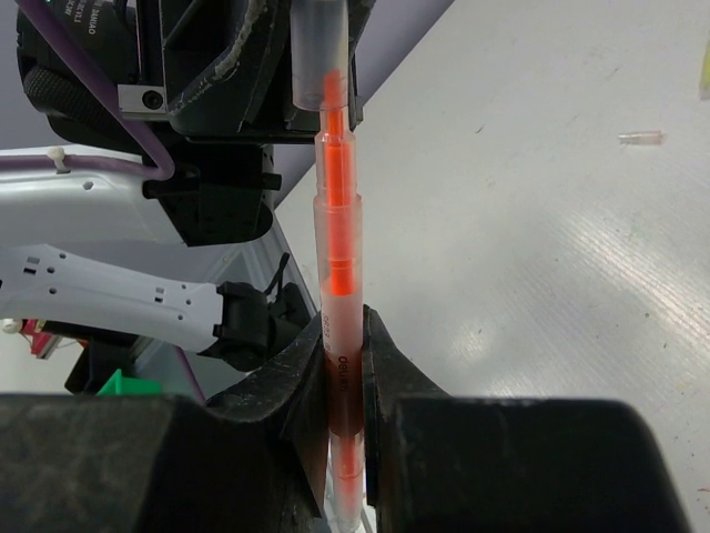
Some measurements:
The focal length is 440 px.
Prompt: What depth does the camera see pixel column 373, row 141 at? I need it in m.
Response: The depth is 0.640 m.

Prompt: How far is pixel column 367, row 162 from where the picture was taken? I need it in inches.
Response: I'd estimate 24.9 in.

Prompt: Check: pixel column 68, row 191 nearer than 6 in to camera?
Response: no

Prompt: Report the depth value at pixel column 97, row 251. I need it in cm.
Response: Approximately 70.3 cm.

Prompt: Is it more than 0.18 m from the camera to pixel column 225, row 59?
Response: no

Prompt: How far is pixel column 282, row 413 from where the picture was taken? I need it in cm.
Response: It's roughly 6.4 cm from the lens.

